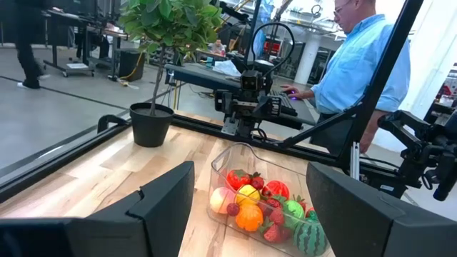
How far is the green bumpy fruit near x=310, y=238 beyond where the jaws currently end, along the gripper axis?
roughly 18.9 centimetres
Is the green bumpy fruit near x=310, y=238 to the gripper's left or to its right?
right
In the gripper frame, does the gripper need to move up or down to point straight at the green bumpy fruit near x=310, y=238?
down
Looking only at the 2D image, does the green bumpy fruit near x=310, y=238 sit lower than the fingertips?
yes
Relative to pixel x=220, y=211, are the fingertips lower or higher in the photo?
higher
